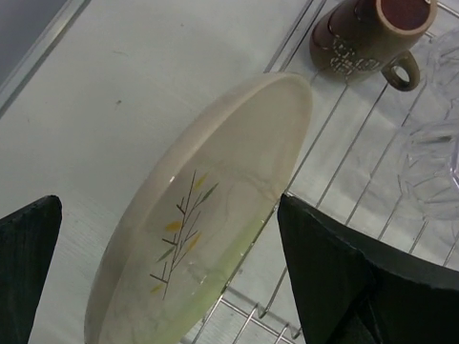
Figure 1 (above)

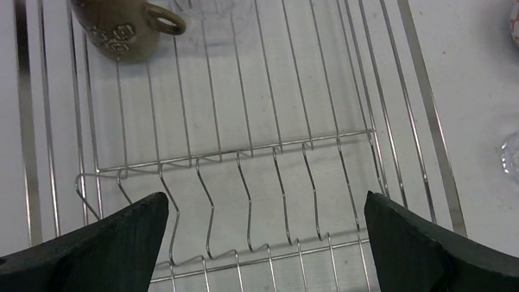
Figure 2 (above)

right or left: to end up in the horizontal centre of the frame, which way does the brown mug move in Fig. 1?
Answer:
Left
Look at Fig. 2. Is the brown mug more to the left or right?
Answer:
Left
